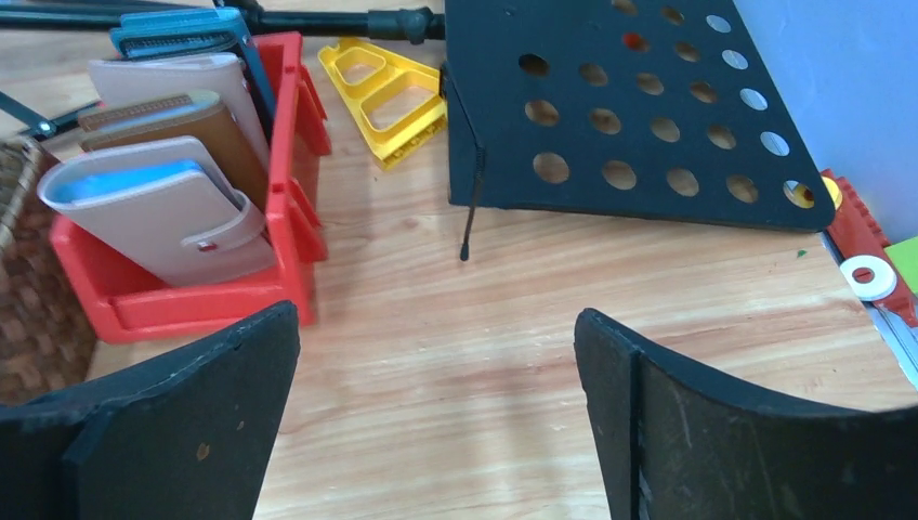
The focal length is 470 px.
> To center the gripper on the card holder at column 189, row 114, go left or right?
left
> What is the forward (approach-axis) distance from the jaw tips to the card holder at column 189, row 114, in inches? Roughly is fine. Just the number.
5
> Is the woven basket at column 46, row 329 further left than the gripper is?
Yep
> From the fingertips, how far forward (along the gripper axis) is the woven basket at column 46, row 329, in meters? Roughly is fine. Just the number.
0.05
